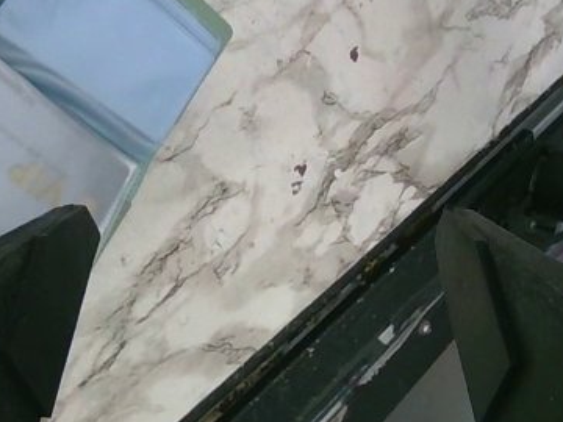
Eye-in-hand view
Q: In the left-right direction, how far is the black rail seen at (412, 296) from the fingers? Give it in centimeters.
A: right by 10.3 cm
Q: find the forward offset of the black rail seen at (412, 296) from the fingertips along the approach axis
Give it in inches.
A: 5.5 in
